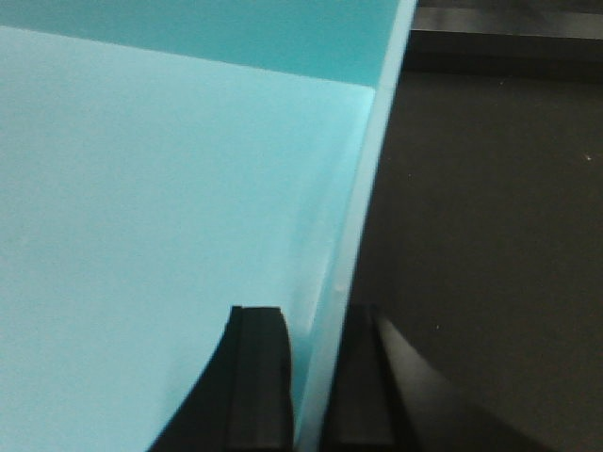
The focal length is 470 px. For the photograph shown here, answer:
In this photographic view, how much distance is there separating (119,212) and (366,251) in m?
0.42

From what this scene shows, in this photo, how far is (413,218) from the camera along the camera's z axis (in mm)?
620

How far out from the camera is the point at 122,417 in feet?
0.59

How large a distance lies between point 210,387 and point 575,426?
0.48 metres

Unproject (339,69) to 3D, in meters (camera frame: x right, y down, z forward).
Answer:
(0.018, -0.068, 0.222)

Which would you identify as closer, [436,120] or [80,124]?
[80,124]

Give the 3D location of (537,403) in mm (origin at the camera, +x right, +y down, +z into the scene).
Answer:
(228, 186, 455)

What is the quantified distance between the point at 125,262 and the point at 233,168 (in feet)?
0.20

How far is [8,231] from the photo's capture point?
8.17 inches

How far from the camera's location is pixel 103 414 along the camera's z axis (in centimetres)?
17.9

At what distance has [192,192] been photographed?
21.1 cm

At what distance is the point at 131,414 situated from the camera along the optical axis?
17.9 cm

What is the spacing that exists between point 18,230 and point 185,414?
172mm

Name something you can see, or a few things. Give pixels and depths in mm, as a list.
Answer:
- bin (188, 207): 210 mm

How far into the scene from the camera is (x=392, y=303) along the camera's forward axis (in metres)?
0.54

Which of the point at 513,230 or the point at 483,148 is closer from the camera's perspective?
the point at 513,230

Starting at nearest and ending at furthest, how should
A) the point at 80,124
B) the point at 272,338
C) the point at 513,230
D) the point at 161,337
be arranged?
the point at 272,338 → the point at 161,337 → the point at 80,124 → the point at 513,230

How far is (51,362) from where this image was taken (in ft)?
0.61
